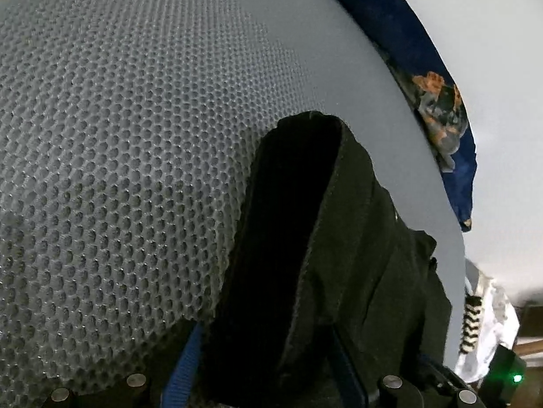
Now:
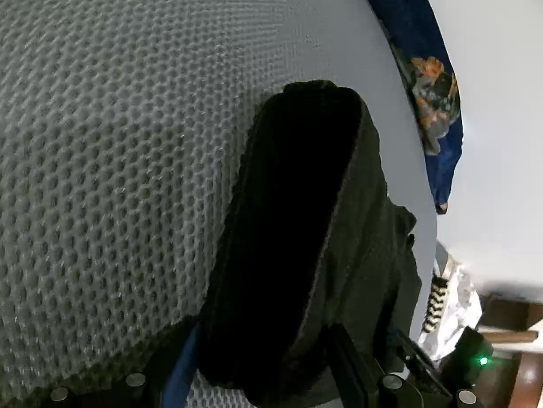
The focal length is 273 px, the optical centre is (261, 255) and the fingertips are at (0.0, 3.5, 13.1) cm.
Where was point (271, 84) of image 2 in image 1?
[270, 120]
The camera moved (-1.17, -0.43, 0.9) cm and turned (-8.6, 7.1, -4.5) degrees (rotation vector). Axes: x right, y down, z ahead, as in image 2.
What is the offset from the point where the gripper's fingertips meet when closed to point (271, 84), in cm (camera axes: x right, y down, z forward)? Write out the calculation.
Match in image 1: (270, 120)
Lens distortion: large, but it mostly cancels out here
Without the rotation = (270, 120) rotated by (8.6, -7.1, 4.5) degrees = (249, 64)
Parallax in x = 249 - 271 = -22 px
Pixels from centre = 249 - 261 = -12 px
Depth = (focal length × move right - pixels from centre × move ahead) / parallax = (273 × (-1.17) - (-12) × 0.9) / (-22) = (-319.41 - (-10.8)) / (-22) = -308.61 / (-22) = 14.0 cm
Right of the camera ≈ 0.6 cm
Down from the camera ≈ -10.2 cm
Offset = (right, down, depth) - fingertips = (0.6, -10.2, 14.0) - (0.0, 3.5, 13.1) = (0.6, -13.7, 0.9) cm
Would closing now pinch that exact spot? no
